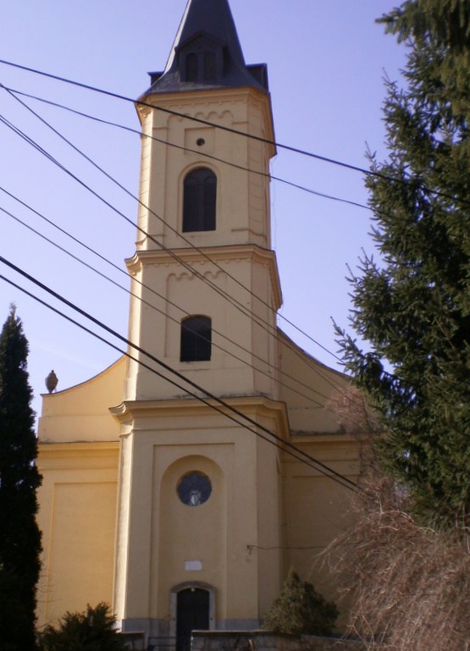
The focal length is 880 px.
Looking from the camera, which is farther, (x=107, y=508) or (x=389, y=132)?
(x=107, y=508)

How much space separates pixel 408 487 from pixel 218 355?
14.8m

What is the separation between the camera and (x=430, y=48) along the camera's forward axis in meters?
9.44

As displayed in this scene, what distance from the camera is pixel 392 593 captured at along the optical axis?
30.6ft

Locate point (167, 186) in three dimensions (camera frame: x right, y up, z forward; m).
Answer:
(-2.15, 4.42, 28.19)

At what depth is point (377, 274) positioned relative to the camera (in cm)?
1187

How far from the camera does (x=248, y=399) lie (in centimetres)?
2442

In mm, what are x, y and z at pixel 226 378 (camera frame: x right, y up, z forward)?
(-241, -1523, 25185)

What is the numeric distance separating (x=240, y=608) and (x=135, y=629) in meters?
2.68

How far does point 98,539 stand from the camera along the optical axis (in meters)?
26.3

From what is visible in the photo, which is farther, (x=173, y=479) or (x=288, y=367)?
(x=288, y=367)

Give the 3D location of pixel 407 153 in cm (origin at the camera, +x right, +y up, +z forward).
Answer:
(233, 232, 1187)

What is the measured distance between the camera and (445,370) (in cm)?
1003

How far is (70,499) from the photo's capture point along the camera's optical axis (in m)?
26.8

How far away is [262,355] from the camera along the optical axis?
26107 mm

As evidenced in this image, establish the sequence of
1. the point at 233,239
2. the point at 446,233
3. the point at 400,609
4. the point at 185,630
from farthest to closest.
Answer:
1. the point at 233,239
2. the point at 185,630
3. the point at 446,233
4. the point at 400,609

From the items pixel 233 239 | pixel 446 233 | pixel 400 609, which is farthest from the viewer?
pixel 233 239

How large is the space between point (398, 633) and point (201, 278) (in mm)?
18128

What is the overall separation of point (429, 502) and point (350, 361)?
217cm

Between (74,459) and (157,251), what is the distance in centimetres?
693

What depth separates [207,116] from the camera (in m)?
29.2

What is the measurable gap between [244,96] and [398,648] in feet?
75.3
